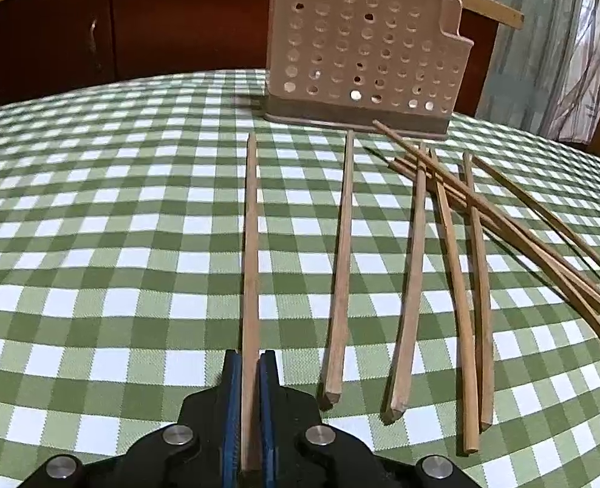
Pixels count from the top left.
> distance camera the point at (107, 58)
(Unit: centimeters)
approx. 56.6 centimeters
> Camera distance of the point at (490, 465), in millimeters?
approx. 110 millimeters
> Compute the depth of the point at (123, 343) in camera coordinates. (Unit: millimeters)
approx. 129 millimeters
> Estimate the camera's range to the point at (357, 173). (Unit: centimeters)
approx. 25.9 centimeters
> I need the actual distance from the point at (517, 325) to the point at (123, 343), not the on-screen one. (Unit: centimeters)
approx. 18.4 centimeters
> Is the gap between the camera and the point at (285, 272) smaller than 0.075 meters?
nope
